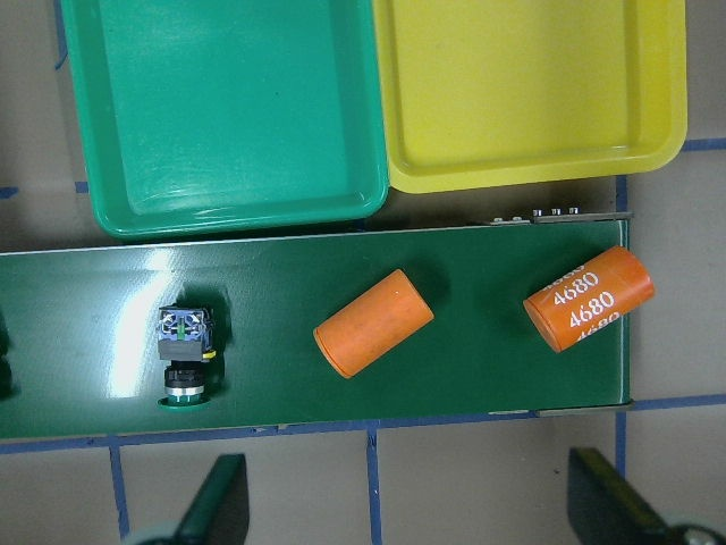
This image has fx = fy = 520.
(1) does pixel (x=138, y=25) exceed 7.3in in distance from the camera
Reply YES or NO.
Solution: YES
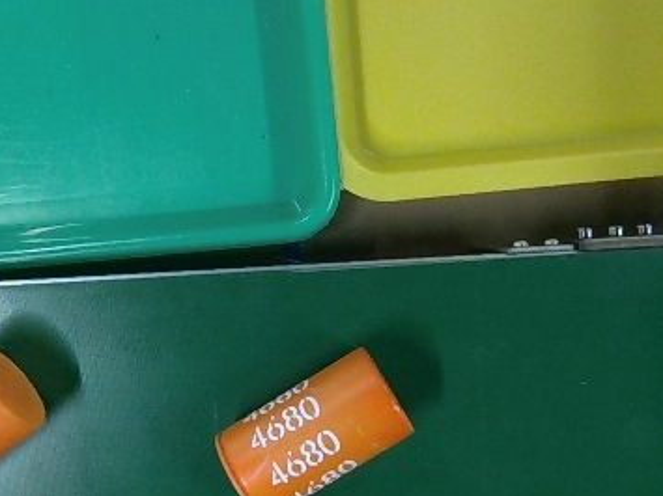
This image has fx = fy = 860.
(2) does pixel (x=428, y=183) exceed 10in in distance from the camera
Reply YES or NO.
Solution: YES
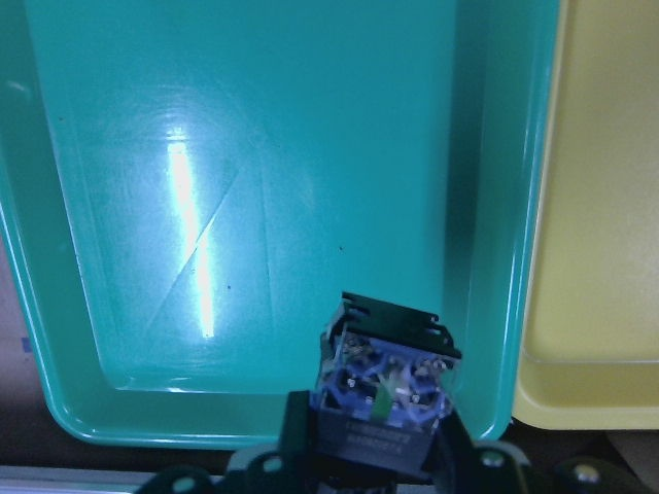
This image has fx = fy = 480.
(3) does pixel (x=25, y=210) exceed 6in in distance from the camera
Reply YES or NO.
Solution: YES
